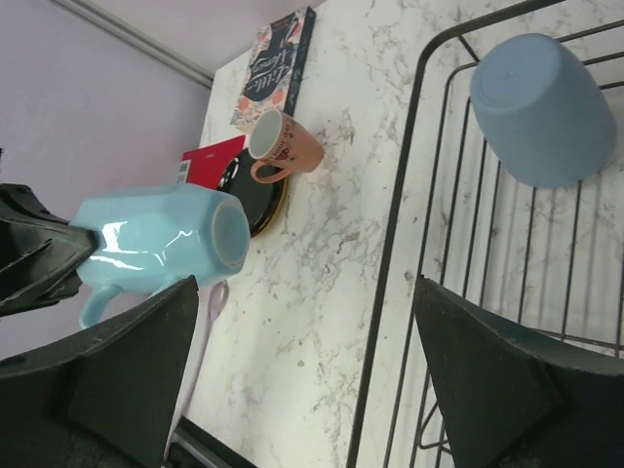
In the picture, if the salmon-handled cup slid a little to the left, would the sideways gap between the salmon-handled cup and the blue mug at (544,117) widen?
yes
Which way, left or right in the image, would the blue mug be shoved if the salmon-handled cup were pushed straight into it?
right
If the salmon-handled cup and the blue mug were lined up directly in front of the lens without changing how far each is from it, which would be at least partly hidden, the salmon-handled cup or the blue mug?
the salmon-handled cup
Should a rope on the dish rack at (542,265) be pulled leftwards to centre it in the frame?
yes
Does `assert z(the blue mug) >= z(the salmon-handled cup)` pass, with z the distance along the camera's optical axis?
no
